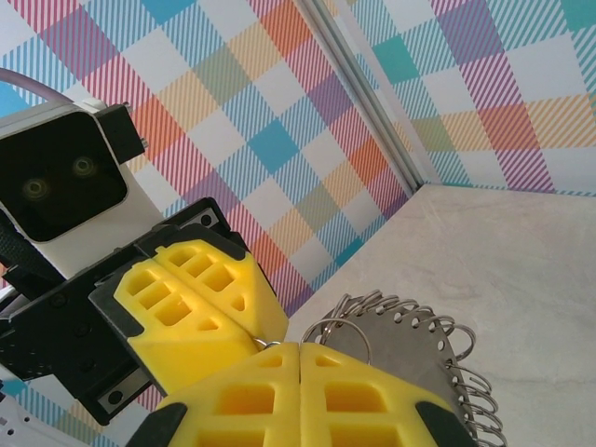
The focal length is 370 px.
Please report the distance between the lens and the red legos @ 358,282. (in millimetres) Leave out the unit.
not in the image
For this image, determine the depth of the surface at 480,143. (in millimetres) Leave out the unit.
696
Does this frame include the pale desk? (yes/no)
yes
